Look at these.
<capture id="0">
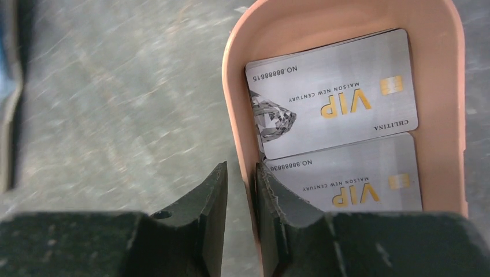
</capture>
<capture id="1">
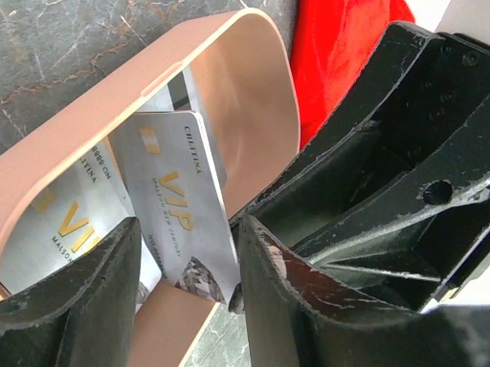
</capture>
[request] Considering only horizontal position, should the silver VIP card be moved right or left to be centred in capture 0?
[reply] left
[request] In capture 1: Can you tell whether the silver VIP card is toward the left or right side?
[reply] left
